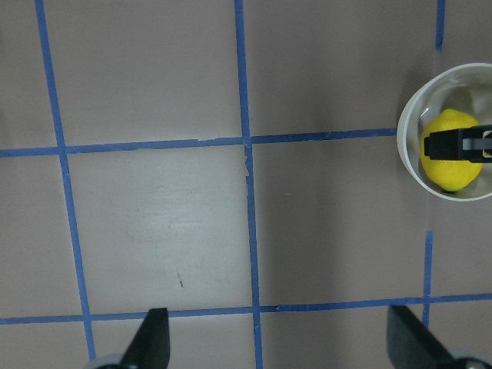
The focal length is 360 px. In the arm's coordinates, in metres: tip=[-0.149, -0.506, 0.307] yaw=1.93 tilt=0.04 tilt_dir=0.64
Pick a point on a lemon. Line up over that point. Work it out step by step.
Lemon: pixel (451, 174)
Spot straight below the gripper: (256, 193)
Error right in the picture ≈ 0.225 m
Error up in the picture ≈ 0.027 m
Picture right, in the arm's axes = (cos(yaw), sin(yaw)) = (cos(1.93), sin(1.93)) = (-0.352, 0.936)
Picture up, in the arm's axes = (-sin(yaw), cos(yaw)) = (-0.936, -0.352)
Move = error right × picture right + error up × picture up = 0.225 × (-0.352, 0.936) + 0.027 × (-0.936, -0.352) = (-0.104, 0.201) m
Target = tip + move = (-0.149, -0.506) + (-0.104, 0.201) = (-0.253, -0.305) m
Length of the move = √((-0.104)² + 0.201²) = 0.226 m
Lined up already (within 0.02 m)? 0.226 ≥ 0.02, so no
